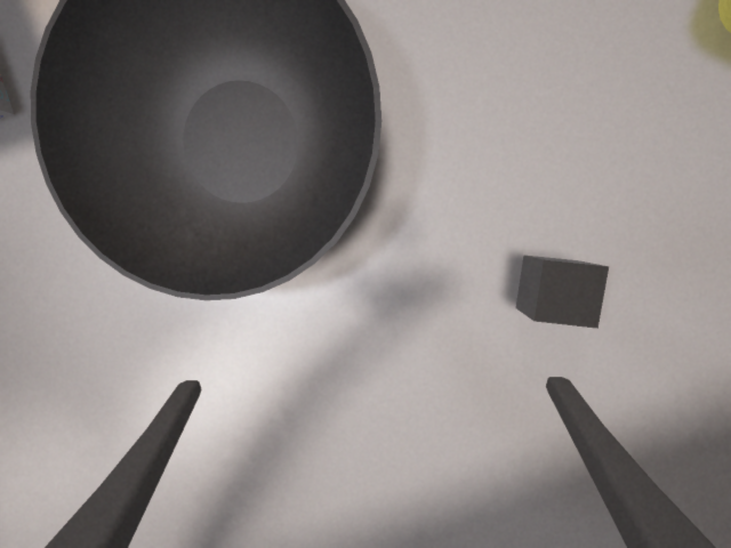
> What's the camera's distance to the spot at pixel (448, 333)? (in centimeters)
Roughly 24.9 cm
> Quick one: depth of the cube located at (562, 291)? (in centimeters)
Roughly 20.7 cm
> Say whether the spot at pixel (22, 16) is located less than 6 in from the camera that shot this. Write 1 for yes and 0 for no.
0
